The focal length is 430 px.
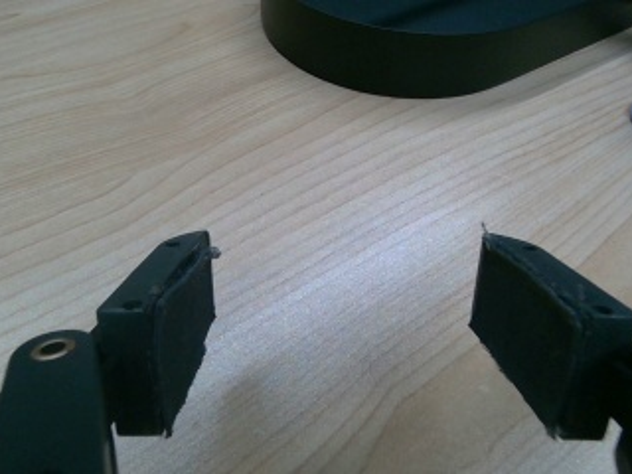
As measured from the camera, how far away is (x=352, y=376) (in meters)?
0.120

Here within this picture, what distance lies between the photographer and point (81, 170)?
6.31 inches

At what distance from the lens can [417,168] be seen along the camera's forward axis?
168 mm

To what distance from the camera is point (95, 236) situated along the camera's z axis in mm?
143

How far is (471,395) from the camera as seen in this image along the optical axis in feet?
0.387

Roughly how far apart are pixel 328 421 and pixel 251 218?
7.2 centimetres

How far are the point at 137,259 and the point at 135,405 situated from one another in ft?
0.256

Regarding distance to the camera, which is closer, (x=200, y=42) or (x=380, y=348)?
(x=380, y=348)

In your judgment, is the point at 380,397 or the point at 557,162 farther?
the point at 557,162

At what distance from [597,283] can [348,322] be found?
0.273 feet

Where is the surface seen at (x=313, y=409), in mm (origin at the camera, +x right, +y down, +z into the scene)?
(-1, 46, 114)

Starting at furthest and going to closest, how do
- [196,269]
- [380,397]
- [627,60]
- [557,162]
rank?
[627,60], [557,162], [380,397], [196,269]

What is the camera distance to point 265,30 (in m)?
0.220

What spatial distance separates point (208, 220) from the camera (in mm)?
149

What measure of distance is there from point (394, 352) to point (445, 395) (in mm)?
18

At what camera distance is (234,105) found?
18.7 centimetres

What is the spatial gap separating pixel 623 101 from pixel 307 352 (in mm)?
189

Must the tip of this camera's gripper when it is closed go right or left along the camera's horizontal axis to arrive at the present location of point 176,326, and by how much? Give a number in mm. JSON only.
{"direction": "left", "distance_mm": 32}

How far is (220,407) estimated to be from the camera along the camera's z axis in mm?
113

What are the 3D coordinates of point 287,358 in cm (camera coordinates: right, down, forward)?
(-0.8, 3.5, 12.2)

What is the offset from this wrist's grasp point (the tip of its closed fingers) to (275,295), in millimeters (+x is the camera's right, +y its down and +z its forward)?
(-20, 12, 20)

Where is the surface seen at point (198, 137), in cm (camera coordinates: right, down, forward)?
(-4.8, -4.1, 17.4)

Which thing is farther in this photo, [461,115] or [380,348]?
[461,115]

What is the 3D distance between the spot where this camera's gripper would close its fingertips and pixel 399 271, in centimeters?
3.5

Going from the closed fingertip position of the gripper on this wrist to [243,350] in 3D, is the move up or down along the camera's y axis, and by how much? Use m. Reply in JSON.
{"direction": "down", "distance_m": 0.026}

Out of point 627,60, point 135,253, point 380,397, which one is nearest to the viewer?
point 380,397
